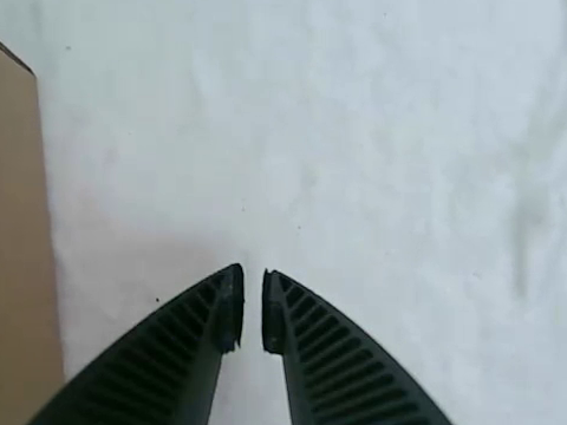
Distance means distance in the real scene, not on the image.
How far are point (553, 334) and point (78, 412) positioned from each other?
0.13 metres

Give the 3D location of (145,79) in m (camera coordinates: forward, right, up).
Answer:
(0.166, -0.042, 0.041)

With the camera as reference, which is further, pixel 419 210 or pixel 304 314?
pixel 419 210

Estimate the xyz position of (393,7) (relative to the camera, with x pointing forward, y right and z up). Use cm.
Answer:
(16.9, 3.4, 6.4)

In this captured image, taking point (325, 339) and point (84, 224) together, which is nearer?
point (325, 339)

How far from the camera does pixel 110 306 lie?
15.7cm

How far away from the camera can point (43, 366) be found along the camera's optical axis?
138mm

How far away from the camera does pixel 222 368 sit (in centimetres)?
15.5

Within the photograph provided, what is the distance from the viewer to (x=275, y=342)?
0.403 ft

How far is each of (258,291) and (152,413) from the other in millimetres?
73

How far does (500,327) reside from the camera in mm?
158

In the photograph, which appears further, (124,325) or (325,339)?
(124,325)

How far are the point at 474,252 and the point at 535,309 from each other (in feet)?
0.08

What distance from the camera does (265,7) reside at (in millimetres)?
169

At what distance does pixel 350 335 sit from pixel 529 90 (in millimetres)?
105

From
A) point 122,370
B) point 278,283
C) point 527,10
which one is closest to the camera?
point 122,370

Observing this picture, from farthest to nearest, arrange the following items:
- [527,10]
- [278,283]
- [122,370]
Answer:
[527,10] → [278,283] → [122,370]

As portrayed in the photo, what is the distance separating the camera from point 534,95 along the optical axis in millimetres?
167

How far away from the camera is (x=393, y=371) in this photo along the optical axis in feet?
0.33

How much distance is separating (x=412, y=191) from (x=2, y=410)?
0.12 meters

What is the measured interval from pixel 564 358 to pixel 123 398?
130 millimetres

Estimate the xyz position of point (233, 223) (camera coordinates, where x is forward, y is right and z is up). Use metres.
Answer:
(0.161, -0.015, -0.003)

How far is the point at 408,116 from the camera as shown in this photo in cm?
16.5
